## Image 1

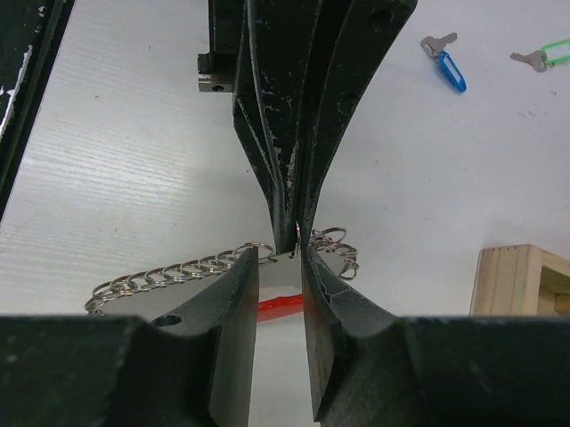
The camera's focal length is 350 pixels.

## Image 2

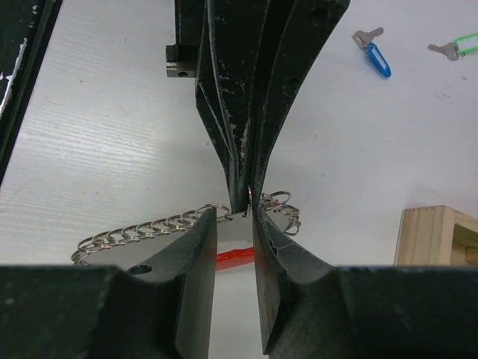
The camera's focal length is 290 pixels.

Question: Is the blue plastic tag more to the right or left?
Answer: Right.

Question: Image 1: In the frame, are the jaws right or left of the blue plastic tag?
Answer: Left.

